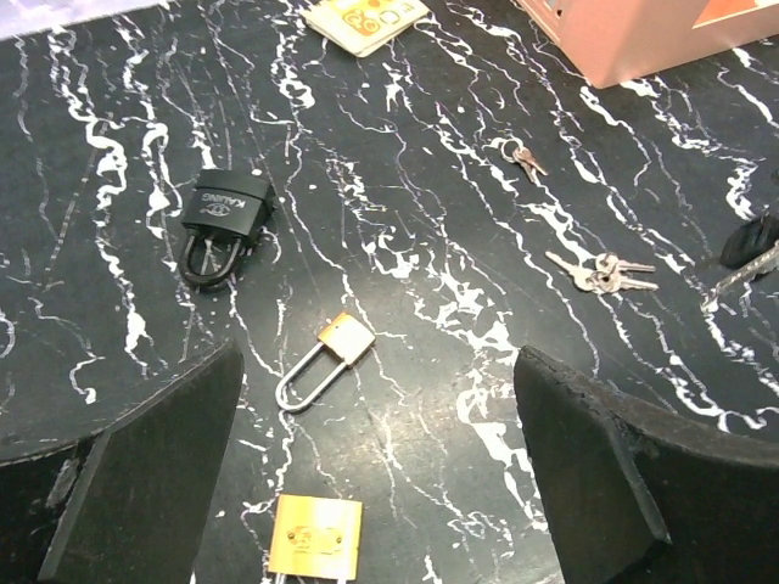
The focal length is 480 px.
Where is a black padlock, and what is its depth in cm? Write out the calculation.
Position in the image: (231, 206)
Endpoints: (200, 286), (243, 173)
Span in pixels = sqrt((243 - 200)^2 + (286 - 173)^2) = 121 px
Real span: about 8.9 cm
Distance = focal length * real span / span in pixels = 480 * 8.9 / 121 = 35.3 cm
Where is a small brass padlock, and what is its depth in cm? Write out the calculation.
Position in the image: (347, 337)
Endpoints: (279, 406), (362, 323)
Span in pixels = sqrt((362 - 279)^2 + (406 - 323)^2) = 117 px
Real span: about 7.4 cm
Distance = focal length * real span / span in pixels = 480 * 7.4 / 117 = 30.4 cm
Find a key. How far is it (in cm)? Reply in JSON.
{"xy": [582, 276], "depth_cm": 35.0}
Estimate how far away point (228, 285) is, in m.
0.34
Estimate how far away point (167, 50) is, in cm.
45.5
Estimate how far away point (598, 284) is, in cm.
34.8
